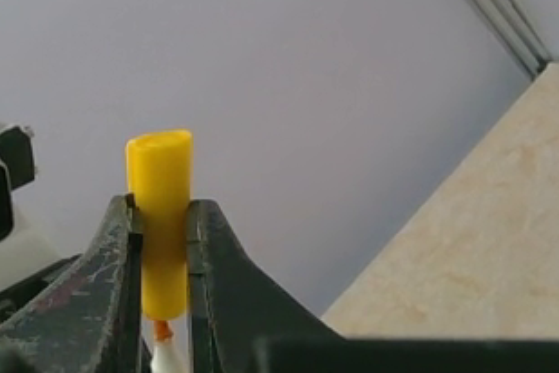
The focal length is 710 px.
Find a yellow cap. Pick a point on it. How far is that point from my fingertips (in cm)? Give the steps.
Where the fingertips would meet: pixel (175, 220), depth ≈ 14.9 cm
Yellow cap: pixel (160, 154), depth ≈ 13.8 cm
Forward = object depth − fingertip depth = 13.8 − 14.9 = -1.1 cm
Right of the fingertips ≈ -0.3 cm
Down from the fingertips ≈ -1.4 cm
Straight-line distance = √(forward² + right² + down²) = √((-1.1)² + (-0.3)² + (-1.4)²) = 1.8 cm
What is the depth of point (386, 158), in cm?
91.2
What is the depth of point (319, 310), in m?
0.89
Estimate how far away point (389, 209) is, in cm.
91.3
